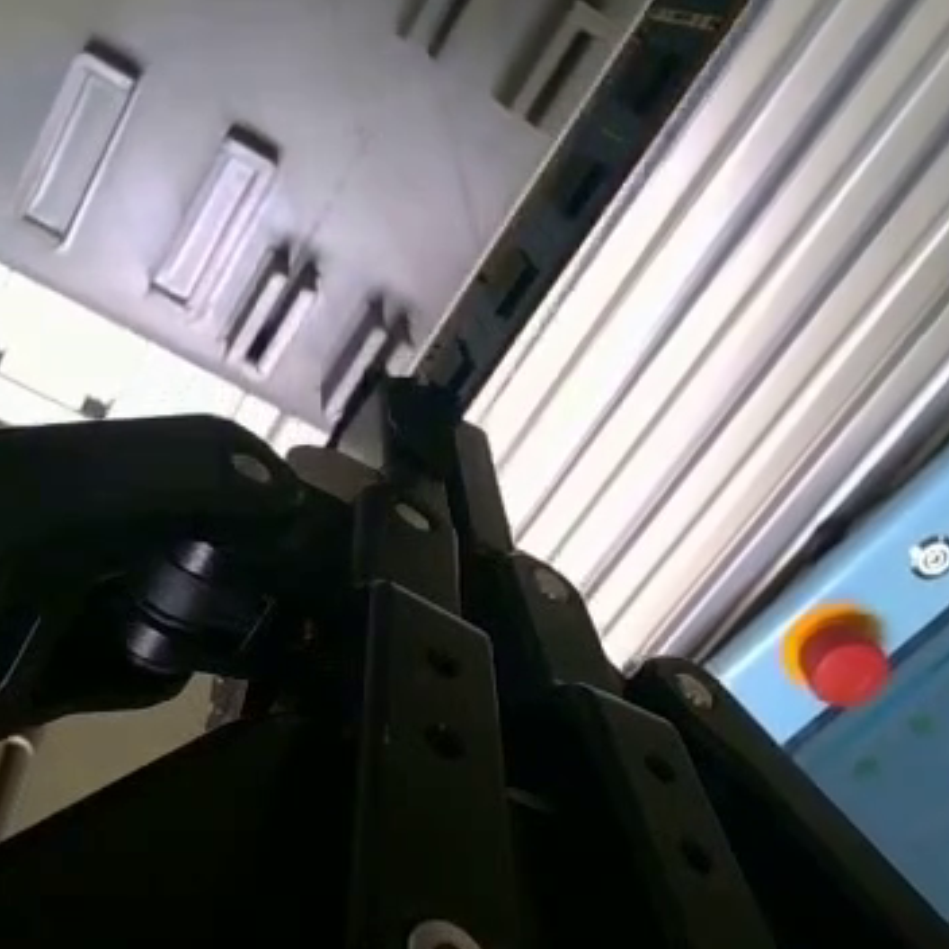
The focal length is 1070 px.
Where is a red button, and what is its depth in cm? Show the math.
Position in the image: (845, 661)
Opposite edges: (808, 683), (881, 647)
Size in pixels = √((881 − 808)² + (683 − 647)²) = 81 px
Physical size ≈ 2.8 cm
Depth = focal length × physical size / size in pixels = 1070 × 2.8 / 81 = 37.0 cm
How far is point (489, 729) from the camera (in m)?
0.09
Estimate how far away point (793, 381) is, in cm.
38.2
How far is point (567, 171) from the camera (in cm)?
15.2
